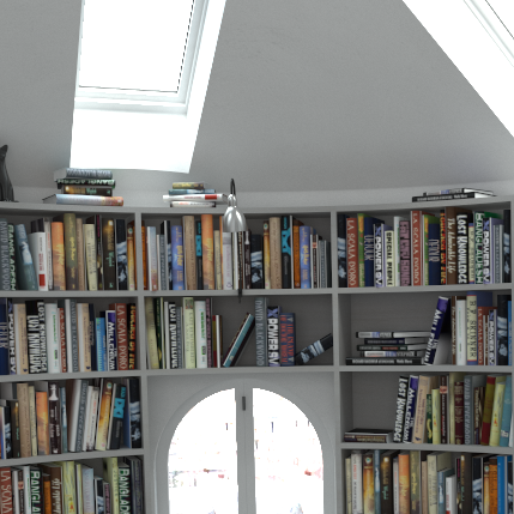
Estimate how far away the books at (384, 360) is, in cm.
531.1
